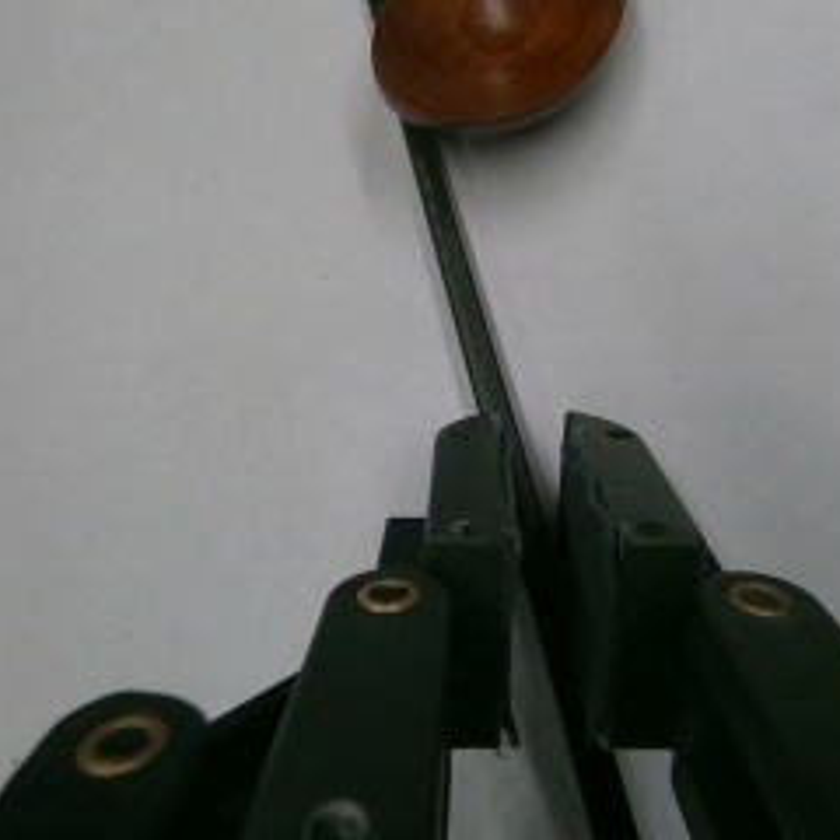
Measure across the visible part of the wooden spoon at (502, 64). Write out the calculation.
Physical span: about 3.7 cm
Edge pixels: (376, 64), (596, 64)
Span in the image = 596 - 376 = 220 px
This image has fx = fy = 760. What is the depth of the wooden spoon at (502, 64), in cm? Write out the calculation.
Distance from the camera = focal length * physical span / span in the image = 760 * 3.7 / 220 = 12.8 cm
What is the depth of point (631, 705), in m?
0.071
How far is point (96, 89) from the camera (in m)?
0.147
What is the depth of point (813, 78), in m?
0.138
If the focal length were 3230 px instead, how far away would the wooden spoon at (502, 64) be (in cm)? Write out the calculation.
Distance from the camera = focal length * physical span / span in the image = 3230 * 3.7 / 220 = 54.3 cm
